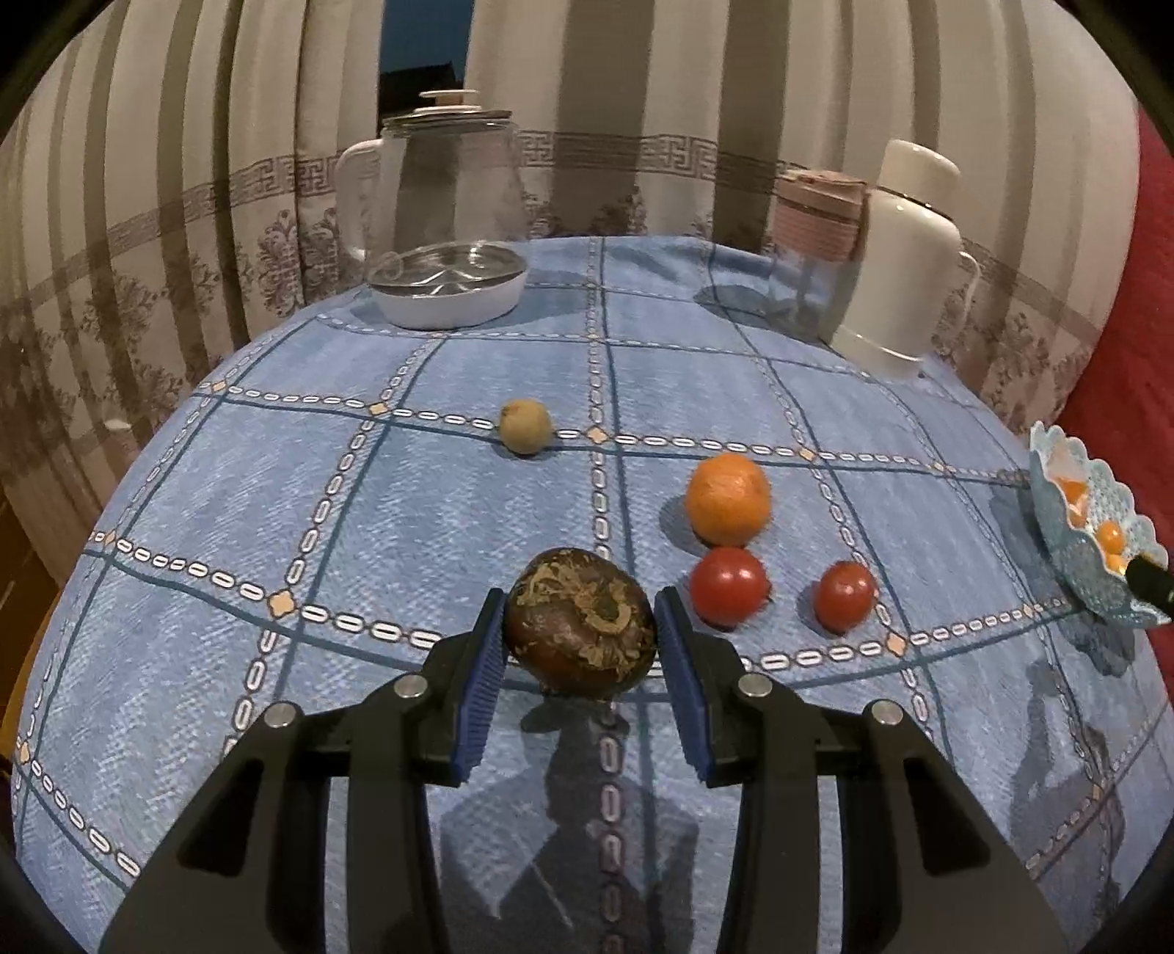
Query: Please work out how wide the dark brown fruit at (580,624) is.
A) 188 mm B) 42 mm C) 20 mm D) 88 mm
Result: B)
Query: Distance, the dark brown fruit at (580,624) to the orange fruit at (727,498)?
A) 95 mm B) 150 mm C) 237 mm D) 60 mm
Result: A)
